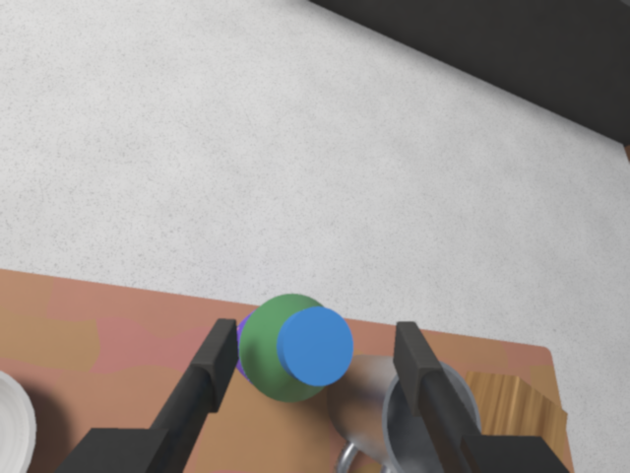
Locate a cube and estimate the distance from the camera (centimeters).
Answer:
(517, 409), 23.3 centimeters

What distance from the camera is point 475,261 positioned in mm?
348

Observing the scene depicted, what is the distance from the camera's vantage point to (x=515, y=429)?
227mm

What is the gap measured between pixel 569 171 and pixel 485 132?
17.0 cm

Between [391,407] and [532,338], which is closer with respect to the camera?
[391,407]

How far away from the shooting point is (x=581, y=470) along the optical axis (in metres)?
0.30

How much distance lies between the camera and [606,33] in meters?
0.40

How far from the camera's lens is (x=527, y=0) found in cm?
37.8

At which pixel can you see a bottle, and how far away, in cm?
(299,347), 11.5 cm

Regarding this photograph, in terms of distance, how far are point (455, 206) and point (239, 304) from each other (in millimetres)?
285

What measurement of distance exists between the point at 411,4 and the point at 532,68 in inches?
8.73

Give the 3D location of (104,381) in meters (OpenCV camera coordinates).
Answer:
(-0.145, 0.101, 0.202)

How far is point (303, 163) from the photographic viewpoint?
1.040 ft

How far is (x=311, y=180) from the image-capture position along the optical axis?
313 mm

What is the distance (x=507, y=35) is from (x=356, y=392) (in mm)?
514

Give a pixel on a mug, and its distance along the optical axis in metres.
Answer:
(367, 417), 0.180 metres

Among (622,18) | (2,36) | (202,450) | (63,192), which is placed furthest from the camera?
(622,18)

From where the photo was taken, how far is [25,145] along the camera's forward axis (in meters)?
0.24

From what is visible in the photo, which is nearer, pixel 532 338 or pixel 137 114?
pixel 137 114

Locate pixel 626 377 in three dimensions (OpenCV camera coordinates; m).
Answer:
(0.387, 0.175, 0.363)
